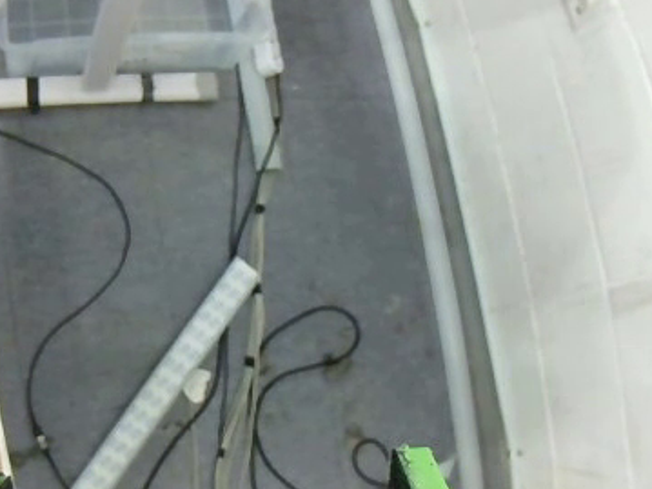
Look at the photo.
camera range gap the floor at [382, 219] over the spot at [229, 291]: 0.20 meters
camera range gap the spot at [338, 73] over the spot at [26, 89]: 0.32 meters
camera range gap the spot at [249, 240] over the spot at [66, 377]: 0.21 meters
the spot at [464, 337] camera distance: 1.43 meters
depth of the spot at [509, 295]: 1.34 meters
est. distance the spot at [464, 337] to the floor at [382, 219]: 0.31 meters
